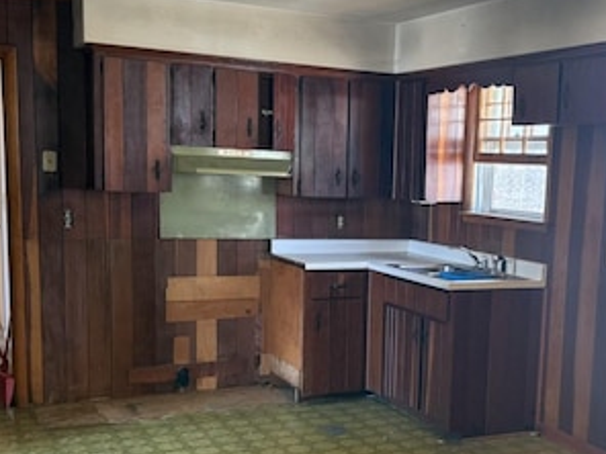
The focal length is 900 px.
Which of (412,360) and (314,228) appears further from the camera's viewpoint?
(314,228)

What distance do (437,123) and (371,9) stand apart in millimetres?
829

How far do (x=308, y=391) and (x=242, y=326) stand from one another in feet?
2.50

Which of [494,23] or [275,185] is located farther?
[275,185]

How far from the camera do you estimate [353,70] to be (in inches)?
235

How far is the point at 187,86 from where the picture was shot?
558cm

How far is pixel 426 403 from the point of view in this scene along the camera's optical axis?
196 inches

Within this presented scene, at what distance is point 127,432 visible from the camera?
5.00 meters

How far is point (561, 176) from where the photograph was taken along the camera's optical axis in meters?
4.79

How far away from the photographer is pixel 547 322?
15.9ft

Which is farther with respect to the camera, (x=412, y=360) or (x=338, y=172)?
(x=338, y=172)

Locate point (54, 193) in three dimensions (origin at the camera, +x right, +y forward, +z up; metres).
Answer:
(-1.45, 5.58, 0.19)

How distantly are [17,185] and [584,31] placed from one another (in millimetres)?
3323

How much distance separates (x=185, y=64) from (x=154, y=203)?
2.88 feet

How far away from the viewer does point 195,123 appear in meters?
5.62

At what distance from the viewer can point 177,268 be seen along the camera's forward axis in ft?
19.3

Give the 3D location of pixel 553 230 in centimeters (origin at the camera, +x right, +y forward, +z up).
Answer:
(138, 484, -1)

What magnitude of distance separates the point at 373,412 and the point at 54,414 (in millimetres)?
1863

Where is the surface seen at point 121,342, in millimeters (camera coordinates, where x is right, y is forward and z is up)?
(-1119, 5767, -733)

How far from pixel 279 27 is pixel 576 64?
6.83 feet

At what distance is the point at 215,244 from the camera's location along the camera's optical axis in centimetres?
596
